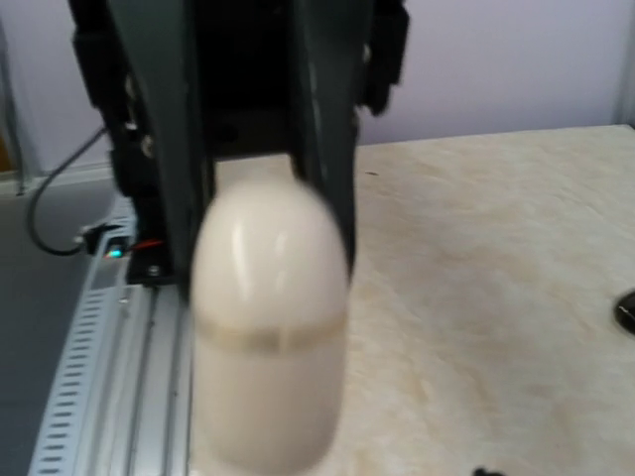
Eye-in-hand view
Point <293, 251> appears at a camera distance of 2.5 in.
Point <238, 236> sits 2.6 in from the camera.
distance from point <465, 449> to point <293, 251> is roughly 13.5 in
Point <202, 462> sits 14.0 in from the camera.
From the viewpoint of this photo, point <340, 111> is 4.2 in away.
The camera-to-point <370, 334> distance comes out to 17.7 in.
